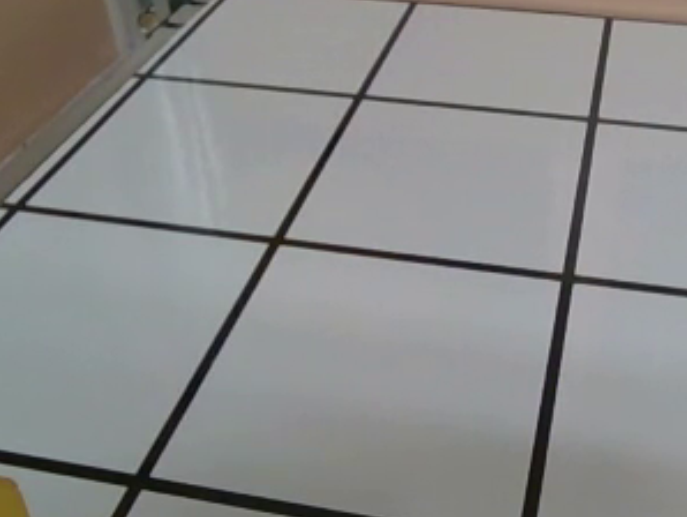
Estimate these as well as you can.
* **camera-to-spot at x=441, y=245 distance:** 31 centimeters
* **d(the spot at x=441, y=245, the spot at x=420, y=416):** 7 centimeters
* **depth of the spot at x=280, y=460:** 25 centimeters
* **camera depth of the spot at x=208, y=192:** 34 centimeters
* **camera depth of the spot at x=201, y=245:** 32 centimeters
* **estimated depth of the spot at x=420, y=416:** 25 centimeters
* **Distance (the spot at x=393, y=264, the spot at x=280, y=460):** 8 centimeters
